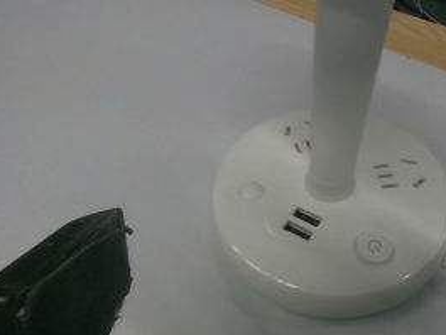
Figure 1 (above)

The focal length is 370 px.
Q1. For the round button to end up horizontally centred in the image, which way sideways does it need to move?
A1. left

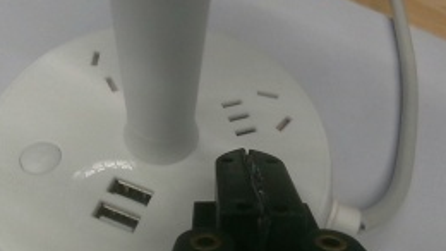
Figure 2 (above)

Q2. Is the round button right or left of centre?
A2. left

